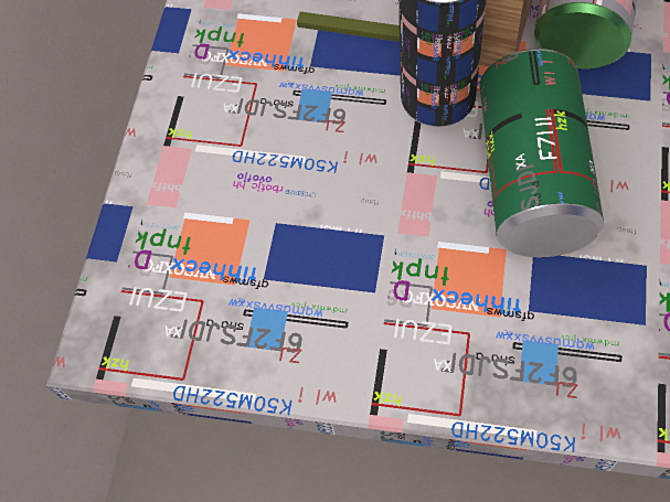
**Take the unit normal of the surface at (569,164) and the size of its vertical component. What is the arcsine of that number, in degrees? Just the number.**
71

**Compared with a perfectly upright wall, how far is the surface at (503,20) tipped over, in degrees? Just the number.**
0

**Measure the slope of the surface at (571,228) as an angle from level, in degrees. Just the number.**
90

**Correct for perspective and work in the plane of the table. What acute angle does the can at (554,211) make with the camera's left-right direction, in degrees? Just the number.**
89

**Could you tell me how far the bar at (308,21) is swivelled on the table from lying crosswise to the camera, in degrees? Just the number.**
13

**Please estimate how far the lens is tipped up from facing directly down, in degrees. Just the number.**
27

